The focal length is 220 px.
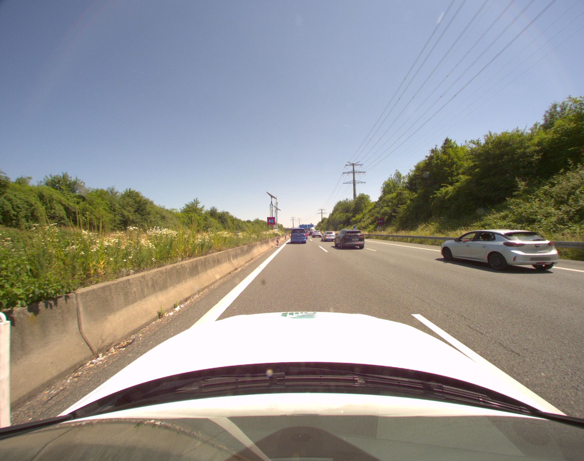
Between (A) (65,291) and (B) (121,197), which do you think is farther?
(B) (121,197)

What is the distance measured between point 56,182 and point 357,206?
73.1 metres

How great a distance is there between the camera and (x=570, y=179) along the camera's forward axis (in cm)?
1572

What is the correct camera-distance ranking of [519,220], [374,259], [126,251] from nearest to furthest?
[126,251] < [374,259] < [519,220]

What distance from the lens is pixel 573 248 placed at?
10.6 meters

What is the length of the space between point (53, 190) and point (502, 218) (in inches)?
1888

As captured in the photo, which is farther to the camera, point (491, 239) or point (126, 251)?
point (491, 239)

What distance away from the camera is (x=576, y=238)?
1091cm

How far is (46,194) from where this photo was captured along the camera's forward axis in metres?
24.9

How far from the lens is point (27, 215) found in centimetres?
2126

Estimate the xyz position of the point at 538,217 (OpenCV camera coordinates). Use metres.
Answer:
(16.95, -0.81, 15.29)

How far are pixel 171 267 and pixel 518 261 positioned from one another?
10101 millimetres

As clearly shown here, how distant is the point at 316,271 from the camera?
8.13 meters

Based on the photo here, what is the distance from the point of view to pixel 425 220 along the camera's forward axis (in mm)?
30966

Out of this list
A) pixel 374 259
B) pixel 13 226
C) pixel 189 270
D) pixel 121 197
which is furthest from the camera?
pixel 121 197

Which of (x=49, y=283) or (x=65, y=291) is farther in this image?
(x=65, y=291)

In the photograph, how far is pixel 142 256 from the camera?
4251 millimetres

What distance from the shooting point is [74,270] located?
3412mm

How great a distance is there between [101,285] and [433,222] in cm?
3224

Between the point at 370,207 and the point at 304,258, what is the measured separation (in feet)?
186

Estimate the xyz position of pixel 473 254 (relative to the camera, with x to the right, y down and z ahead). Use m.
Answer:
(7.09, 0.98, 8.75)

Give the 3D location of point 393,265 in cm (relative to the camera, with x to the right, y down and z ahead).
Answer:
(409, 150, 913)

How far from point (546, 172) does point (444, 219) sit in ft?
30.0
